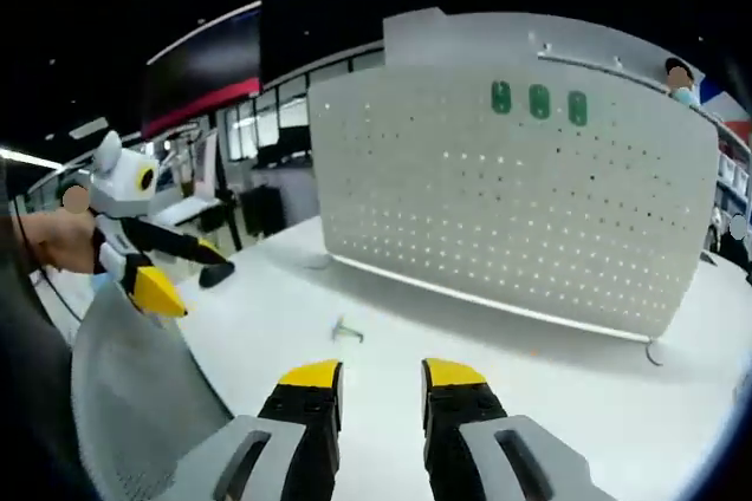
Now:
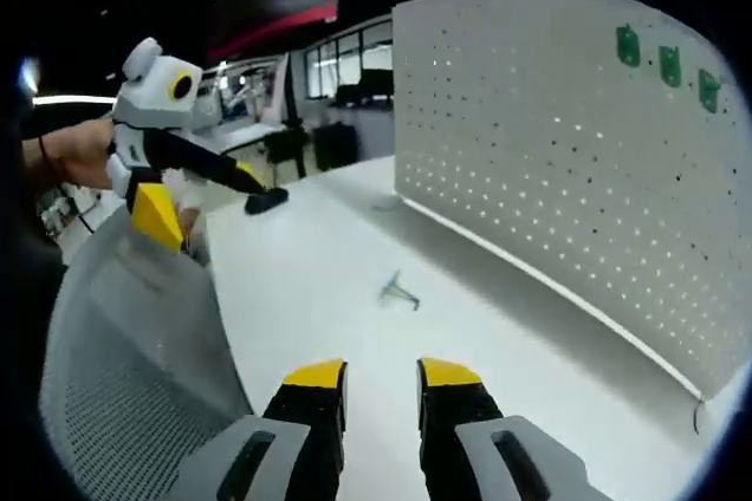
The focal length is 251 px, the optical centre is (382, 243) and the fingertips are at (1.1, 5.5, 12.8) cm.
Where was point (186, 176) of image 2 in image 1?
[157, 256]
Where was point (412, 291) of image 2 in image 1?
[356, 329]
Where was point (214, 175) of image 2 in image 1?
[181, 253]
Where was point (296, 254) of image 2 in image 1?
[255, 317]
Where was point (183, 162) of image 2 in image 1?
[154, 244]
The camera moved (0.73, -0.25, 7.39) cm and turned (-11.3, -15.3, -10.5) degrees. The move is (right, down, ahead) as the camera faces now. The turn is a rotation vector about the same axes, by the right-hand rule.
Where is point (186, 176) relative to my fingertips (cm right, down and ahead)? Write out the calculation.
Match in image 1: (157, 256)
Lens distortion: too large to triangulate
Depth by eye ≈ 19.0 cm
Right of the camera ≈ -19.9 cm
Down from the camera ≈ -6.8 cm
Offset = (right, down, depth) - fingertips = (-19.9, -6.8, 19.0) - (1.1, 5.5, 12.8) = (-21.0, -12.3, 6.2) cm
Between the fingers? no
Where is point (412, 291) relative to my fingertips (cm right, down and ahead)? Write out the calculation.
Match in image 1: (356, 329)
Lens distortion: too large to triangulate
Depth by eye ≈ 28.6 cm
Right of the camera ≈ 3.5 cm
Down from the camera ≈ 5.6 cm
Offset = (right, down, depth) - fingertips = (3.5, 5.6, 28.6) - (1.1, 5.5, 12.8) = (2.4, 0.1, 15.8) cm
Between the fingers? no
